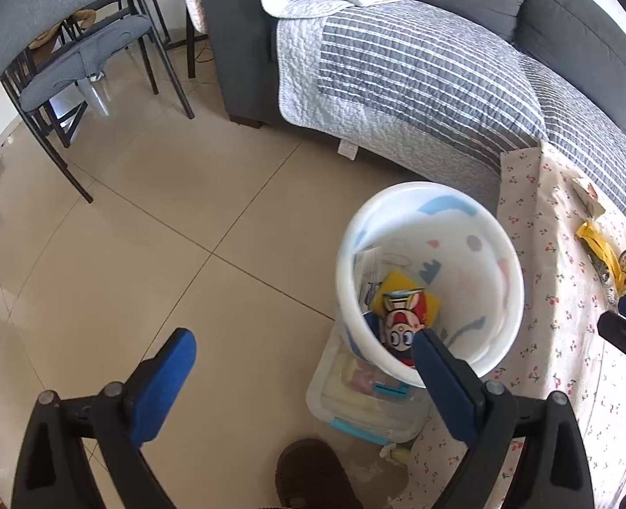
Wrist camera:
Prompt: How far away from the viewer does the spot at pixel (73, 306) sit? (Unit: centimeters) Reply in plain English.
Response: The spot at pixel (73, 306) is at a depth of 47.7 cm.

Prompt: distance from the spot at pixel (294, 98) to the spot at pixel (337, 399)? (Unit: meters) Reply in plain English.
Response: The Euclidean distance from the spot at pixel (294, 98) to the spot at pixel (337, 399) measures 0.584 m.

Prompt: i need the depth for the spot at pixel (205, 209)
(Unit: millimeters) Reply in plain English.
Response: The range from the camera to the spot at pixel (205, 209) is 604 mm.

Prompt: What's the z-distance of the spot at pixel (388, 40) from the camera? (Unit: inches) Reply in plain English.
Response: In camera coordinates, the spot at pixel (388, 40) has a depth of 13.6 in.

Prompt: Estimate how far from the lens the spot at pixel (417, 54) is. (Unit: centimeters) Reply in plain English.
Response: The spot at pixel (417, 54) lies at roughly 34.1 cm from the camera.

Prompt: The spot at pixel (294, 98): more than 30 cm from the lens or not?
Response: yes

